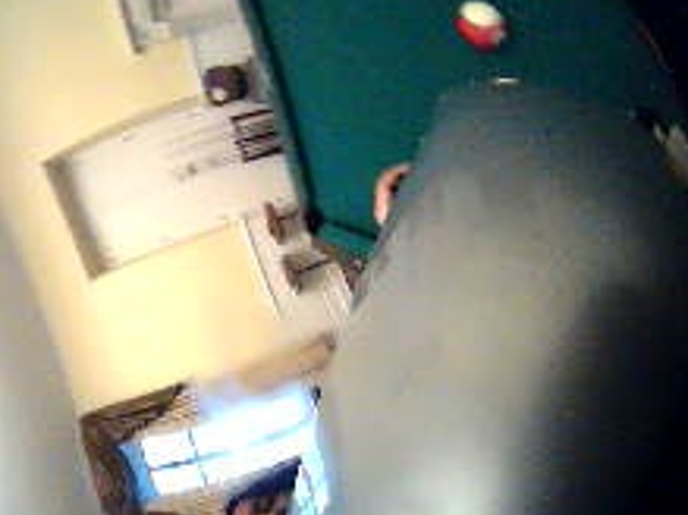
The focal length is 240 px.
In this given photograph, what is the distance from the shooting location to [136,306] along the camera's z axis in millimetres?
1980

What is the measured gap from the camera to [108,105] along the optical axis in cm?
140.7

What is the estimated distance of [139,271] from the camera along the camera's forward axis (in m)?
2.04

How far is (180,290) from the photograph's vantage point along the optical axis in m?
2.22

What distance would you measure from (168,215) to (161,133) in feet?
3.28

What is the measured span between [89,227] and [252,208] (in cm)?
207.6

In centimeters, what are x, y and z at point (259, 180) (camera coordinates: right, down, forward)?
(-100.3, -94.8, 274.9)

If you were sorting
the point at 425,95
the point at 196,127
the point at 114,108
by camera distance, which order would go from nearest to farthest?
the point at 425,95 < the point at 114,108 < the point at 196,127

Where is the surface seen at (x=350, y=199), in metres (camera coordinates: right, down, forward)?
(0.020, -0.160, 0.665)

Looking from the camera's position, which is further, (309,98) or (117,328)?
(117,328)

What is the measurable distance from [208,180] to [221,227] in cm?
60.4

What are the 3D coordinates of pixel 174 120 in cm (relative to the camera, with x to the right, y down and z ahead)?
(-190.3, -163.5, 213.7)

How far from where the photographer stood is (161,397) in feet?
5.88

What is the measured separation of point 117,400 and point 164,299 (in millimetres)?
1370

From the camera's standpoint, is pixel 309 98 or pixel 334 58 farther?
pixel 309 98

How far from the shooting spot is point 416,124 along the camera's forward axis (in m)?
0.37

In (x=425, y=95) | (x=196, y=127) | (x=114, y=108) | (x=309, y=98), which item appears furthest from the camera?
(x=196, y=127)

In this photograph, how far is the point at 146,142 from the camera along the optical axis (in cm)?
202.8

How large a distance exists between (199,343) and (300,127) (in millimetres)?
2457

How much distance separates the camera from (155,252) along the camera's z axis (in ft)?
7.08

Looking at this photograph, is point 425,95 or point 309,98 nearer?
point 425,95

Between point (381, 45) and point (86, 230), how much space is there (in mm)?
3395

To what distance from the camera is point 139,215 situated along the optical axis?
2.14 m
